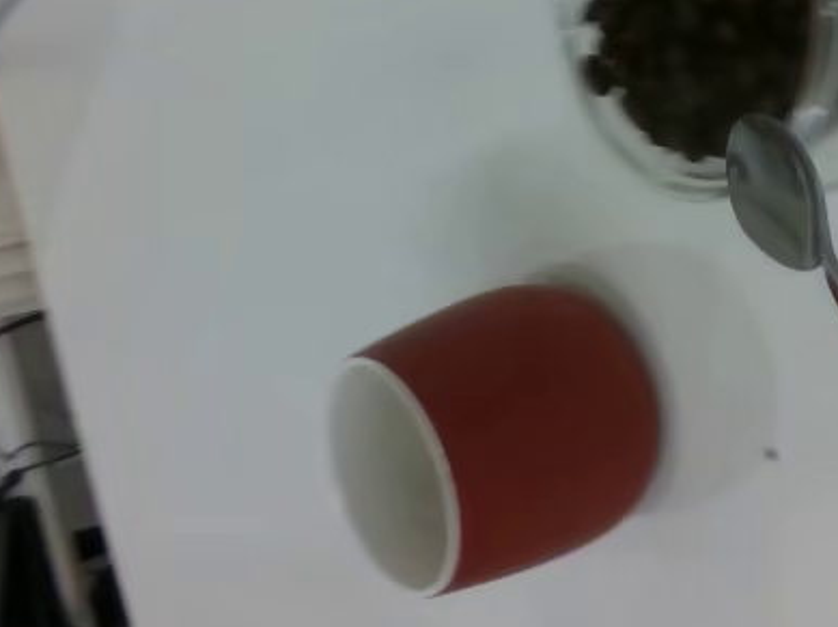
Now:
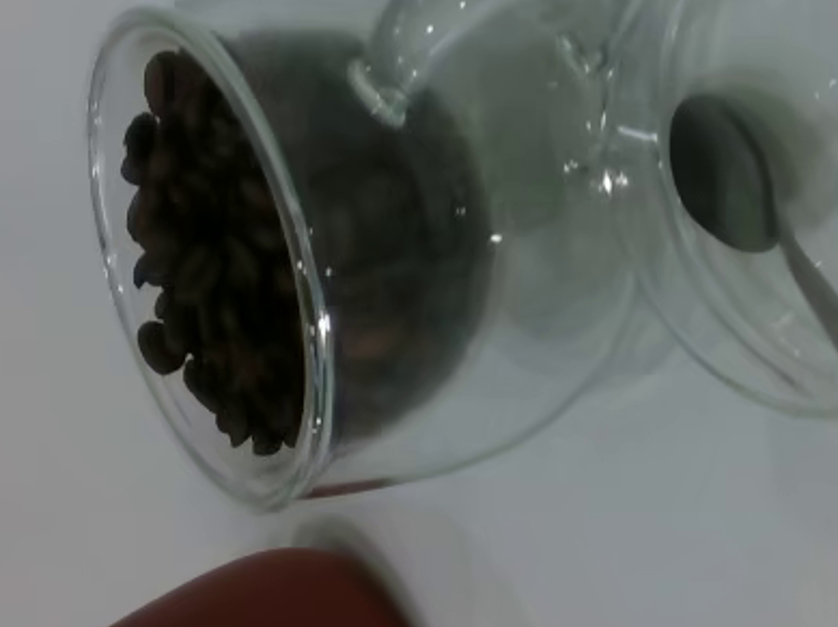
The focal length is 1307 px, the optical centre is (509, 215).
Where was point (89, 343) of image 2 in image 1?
[313, 125]
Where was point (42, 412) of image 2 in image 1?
[239, 189]
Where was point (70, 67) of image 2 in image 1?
out of view
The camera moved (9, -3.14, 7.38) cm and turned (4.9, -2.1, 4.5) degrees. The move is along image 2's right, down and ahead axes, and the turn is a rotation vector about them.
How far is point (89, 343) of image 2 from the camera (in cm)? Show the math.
Match in image 1: (313, 125)
Lens distortion: small
With the camera's turn undone = (313, 125) rotated by (-4.9, 2.1, -4.5) degrees = (360, 251)
Parallax in x = 360 - 89 = 271 px
Pixels from centre = 360 - 509 = -149 px
Depth = (focal length · move right - pixels from centre · move ahead) / parallax = (1307 · 9 - (-149) · 7.38) / 271 = (11763 - (-1099.62)) / 271 = 12862.62 / 271 = 47.5 cm
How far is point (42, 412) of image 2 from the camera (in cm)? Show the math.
Match in image 1: (239, 189)
Lens distortion: small
With the camera's turn undone = (239, 189) rotated by (-4.9, 2.1, -4.5) degrees = (291, 320)
Parallax in x = 291 - 42 = 249 px
Pixels from centre = 291 - 509 = -218 px
Depth = (focal length · move right - pixels from centre · move ahead) / parallax = (1307 · 9 - (-218) · 7.38) / 249 = (11763 - (-1608.84)) / 249 = 13371.84 / 249 = 53.7 cm
